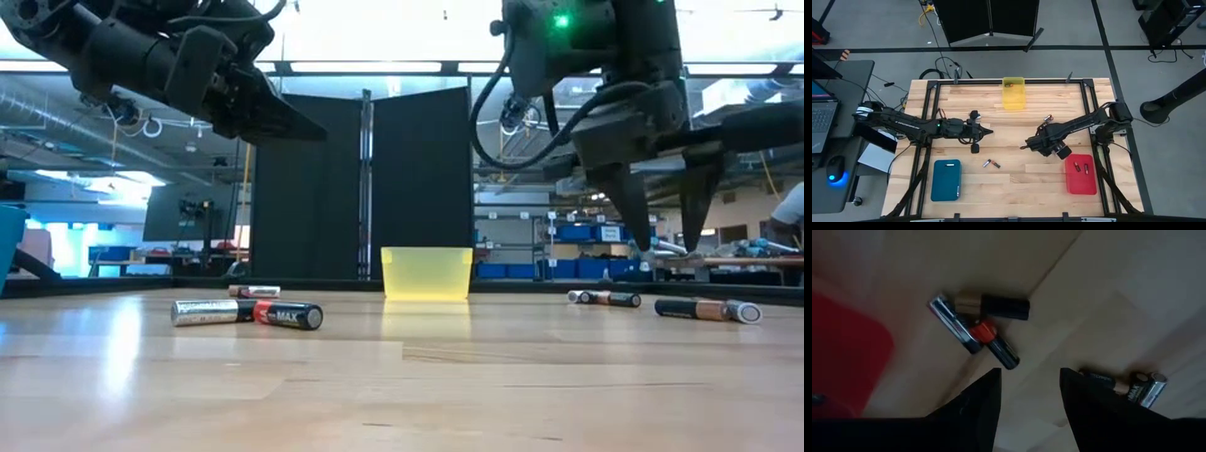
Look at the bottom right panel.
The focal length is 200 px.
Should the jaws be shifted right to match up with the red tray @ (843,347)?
no
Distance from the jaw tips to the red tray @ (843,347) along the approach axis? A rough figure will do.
2 centimetres
